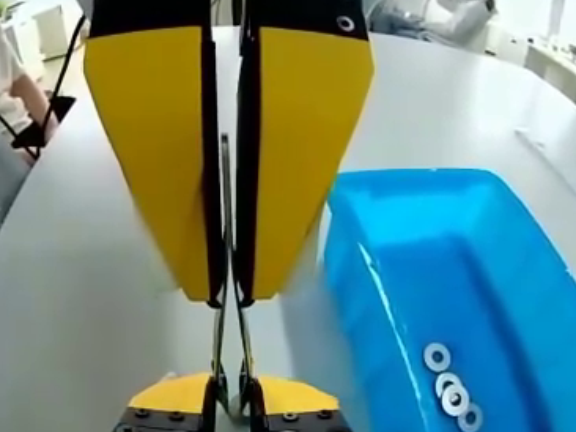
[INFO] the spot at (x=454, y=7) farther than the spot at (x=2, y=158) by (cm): 148
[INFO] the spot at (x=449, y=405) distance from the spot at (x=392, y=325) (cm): 6
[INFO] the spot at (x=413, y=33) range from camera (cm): 174
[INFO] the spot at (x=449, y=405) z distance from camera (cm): 12
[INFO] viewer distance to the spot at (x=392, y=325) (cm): 11
